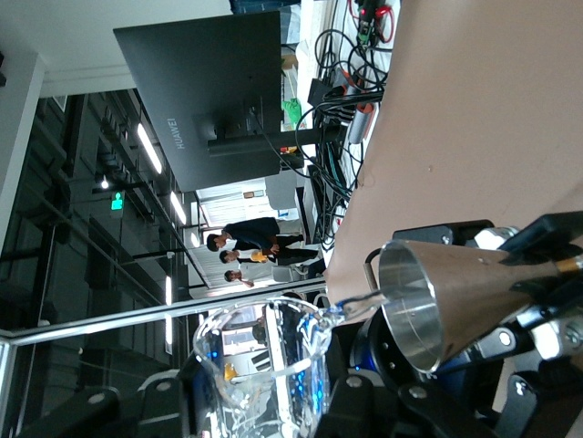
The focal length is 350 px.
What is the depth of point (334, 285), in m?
1.189
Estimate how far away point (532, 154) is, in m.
0.293
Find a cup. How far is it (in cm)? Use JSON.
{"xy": [260, 350], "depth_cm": 15.3}
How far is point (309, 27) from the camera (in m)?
1.058
